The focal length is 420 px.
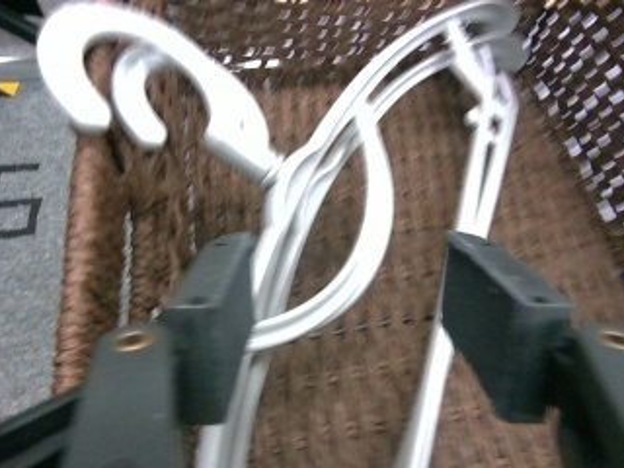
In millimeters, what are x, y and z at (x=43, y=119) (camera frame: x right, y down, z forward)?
(-675, -287, 1063)

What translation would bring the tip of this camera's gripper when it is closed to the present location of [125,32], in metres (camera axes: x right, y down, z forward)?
(-0.074, -0.076, 0.029)

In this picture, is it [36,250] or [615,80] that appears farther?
[36,250]

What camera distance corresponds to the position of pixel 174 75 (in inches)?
9.72

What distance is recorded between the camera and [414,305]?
8.75 inches

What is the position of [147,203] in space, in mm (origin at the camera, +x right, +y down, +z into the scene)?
(-63, -12, 163)

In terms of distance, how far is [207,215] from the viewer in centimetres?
23.7

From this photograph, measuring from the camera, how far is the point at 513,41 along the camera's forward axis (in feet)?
0.944

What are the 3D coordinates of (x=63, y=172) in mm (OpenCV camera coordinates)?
(-586, -145, 995)

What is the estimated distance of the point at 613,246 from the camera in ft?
0.799

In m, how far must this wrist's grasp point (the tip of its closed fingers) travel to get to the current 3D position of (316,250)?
0.119

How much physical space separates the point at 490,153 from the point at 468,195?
0.124ft

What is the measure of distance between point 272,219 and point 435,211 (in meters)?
0.122

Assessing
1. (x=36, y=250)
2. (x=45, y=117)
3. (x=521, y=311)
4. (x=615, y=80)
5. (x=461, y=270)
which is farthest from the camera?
(x=45, y=117)

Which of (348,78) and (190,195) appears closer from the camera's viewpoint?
(190,195)

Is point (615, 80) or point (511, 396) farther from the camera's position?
point (615, 80)

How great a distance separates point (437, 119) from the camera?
28.2cm

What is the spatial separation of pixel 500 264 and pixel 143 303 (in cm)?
12.1

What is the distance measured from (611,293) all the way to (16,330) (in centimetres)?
96.2

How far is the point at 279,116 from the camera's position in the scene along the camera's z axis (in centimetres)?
27.2

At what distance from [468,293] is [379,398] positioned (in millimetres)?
130

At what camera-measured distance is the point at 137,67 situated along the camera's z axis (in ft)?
0.478

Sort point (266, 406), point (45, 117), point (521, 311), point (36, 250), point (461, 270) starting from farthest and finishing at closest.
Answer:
1. point (45, 117)
2. point (36, 250)
3. point (266, 406)
4. point (461, 270)
5. point (521, 311)

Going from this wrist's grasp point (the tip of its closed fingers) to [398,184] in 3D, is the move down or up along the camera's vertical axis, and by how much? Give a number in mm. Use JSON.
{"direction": "up", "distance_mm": 38}

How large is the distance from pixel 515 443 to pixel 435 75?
0.770 feet

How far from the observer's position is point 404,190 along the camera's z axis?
0.254 metres

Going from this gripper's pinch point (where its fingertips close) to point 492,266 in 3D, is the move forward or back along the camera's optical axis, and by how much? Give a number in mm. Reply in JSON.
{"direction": "back", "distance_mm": 31}
